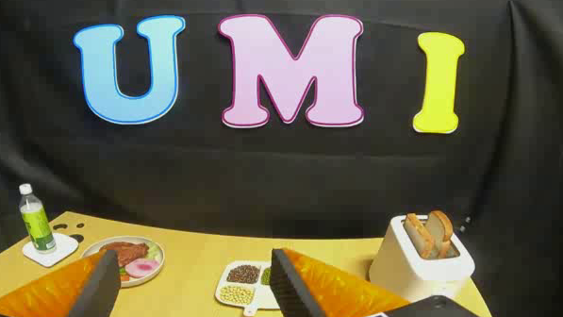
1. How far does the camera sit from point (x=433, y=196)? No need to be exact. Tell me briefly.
About 840 millimeters.
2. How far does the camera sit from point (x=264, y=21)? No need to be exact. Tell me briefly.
About 692 millimeters.
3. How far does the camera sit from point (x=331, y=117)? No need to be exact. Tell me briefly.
About 770 millimeters.
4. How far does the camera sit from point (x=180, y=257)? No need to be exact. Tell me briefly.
About 710 millimeters.
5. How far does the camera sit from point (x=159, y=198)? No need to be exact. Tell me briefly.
About 842 millimeters.
